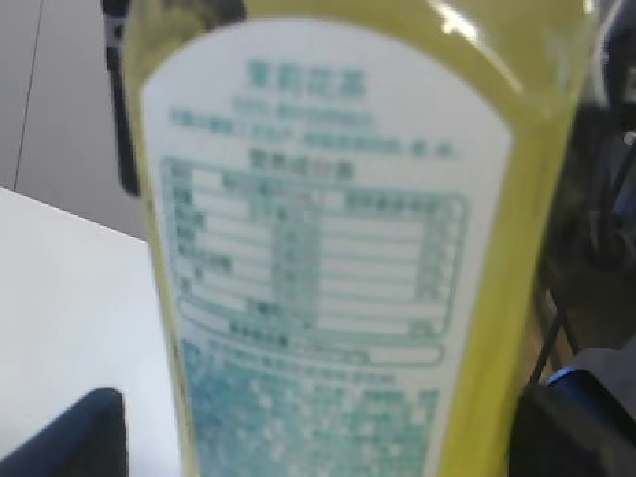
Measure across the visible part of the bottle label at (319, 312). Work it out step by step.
Actual size ≈ 3.9 cm
Opposite edges: (173, 312), (470, 312)
Apparent size = 470 − 173 = 297 px
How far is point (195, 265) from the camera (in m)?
0.085
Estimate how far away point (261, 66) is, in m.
0.070
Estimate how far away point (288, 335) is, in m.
0.084
